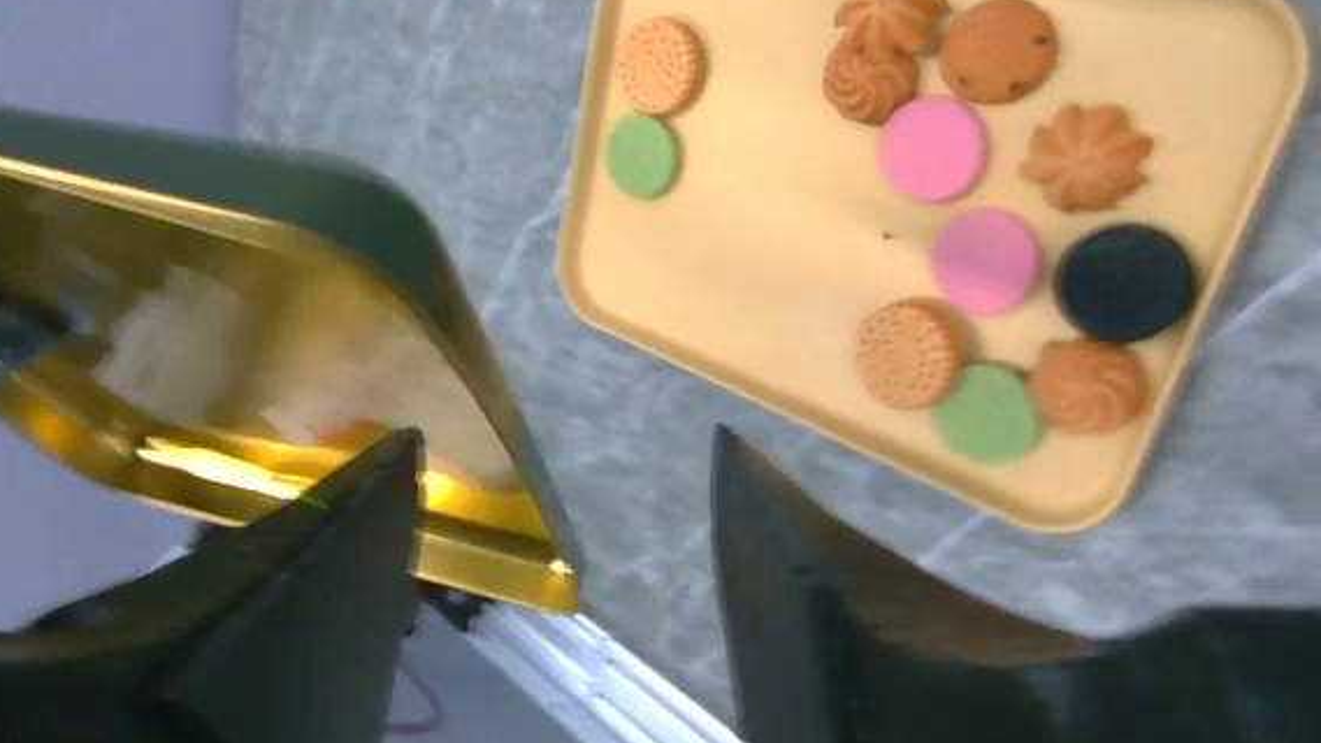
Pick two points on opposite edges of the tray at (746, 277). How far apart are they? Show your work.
True size ≈ 30.9 cm
Edge pixels: (595, 24), (1217, 288)
Size in pixels = √((1217 - 595)² + (288 - 24)²) = 676 px
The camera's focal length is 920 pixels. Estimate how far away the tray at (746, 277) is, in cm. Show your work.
Depth = focal length × true size / size in pixels = 920 × 30.9 / 676 = 42.1 cm
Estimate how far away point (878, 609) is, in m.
0.076
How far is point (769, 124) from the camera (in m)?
0.436
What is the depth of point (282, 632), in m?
0.080
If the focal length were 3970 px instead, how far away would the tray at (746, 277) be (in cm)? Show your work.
Depth = focal length × true size / size in pixels = 3970 × 30.9 / 676 = 181.5 cm
